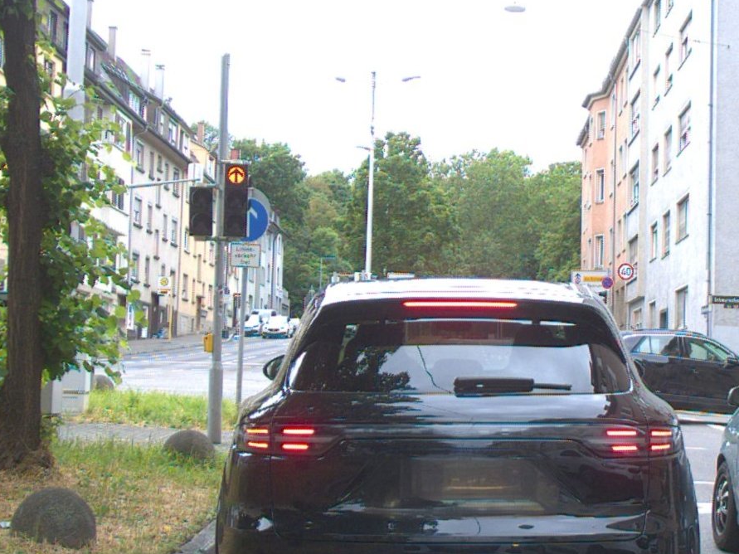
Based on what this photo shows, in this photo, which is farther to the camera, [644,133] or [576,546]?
[644,133]

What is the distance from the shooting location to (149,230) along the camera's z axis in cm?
7833

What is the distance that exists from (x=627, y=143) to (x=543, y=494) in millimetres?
53860

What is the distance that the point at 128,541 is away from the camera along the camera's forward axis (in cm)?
825

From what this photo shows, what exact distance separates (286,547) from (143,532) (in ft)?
12.5

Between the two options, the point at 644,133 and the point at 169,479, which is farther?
the point at 644,133

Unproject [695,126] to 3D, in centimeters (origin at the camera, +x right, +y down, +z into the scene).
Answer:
(977, -431, 3963)

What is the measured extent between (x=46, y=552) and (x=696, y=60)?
114 ft

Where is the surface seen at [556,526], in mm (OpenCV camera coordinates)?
(688, 876, 4886)

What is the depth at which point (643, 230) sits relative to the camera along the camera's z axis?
4979cm

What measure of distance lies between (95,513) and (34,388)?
235cm

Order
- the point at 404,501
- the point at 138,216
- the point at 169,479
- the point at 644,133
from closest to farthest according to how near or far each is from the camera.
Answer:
1. the point at 404,501
2. the point at 169,479
3. the point at 644,133
4. the point at 138,216

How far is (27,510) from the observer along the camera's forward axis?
8.98m

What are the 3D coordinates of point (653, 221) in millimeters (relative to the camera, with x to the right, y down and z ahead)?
(10325, -1957, 48236)

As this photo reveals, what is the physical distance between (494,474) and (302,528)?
0.74 meters

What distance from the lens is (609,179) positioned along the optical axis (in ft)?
208

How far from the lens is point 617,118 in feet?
197

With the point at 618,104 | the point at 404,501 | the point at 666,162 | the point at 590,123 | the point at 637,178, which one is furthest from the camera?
the point at 590,123

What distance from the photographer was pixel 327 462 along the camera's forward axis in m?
4.94

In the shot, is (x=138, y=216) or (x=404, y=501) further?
(x=138, y=216)

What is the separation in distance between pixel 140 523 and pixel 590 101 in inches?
2318

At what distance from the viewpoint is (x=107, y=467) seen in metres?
10.8

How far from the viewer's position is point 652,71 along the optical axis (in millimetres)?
49254
